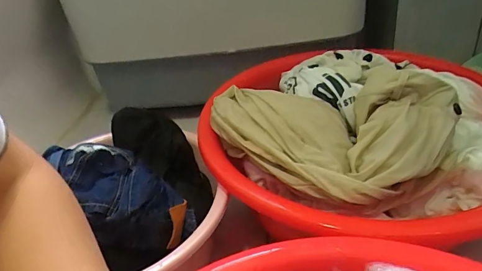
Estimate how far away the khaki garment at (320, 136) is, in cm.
51.8
